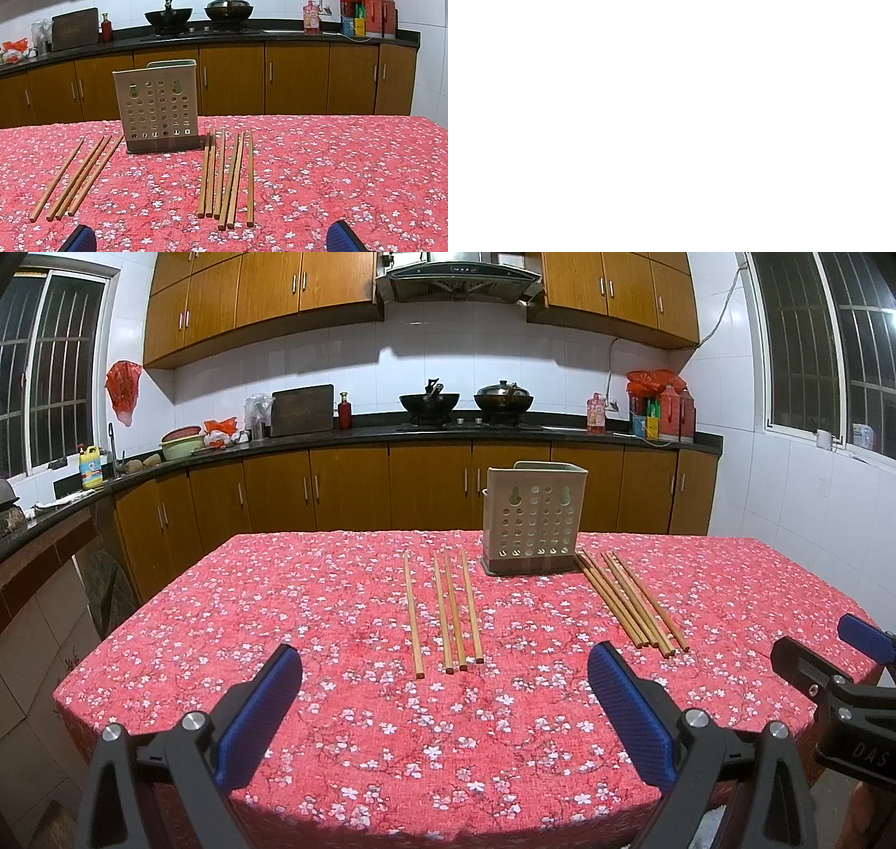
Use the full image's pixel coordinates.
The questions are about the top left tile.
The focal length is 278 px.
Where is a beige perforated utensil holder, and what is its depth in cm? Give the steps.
Position in the image: (159, 106)
Opposite edges: (119, 111), (197, 103)
Size in pixels = sqrt((197 - 119)^2 + (111 - 103)^2) = 78 px
Actual size ≈ 13.1 cm
Distance = focal length * actual size / size in pixels = 278 * 13.1 / 78 = 46.7 cm
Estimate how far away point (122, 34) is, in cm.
195.8
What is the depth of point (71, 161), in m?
0.452
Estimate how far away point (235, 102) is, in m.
1.657
